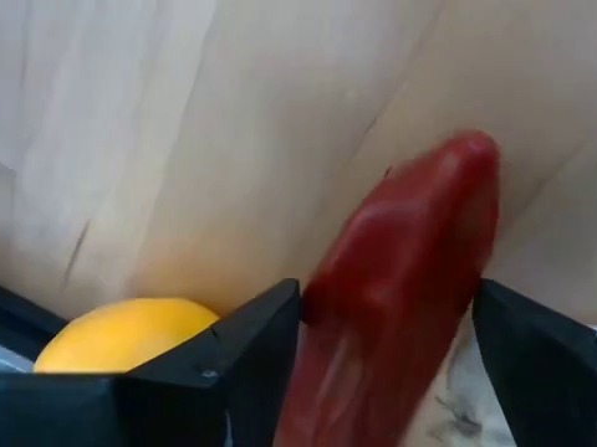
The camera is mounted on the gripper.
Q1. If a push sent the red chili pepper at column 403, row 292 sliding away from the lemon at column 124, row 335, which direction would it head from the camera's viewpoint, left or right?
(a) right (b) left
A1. (a)

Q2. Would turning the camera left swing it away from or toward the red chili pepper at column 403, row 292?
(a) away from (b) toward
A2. (a)

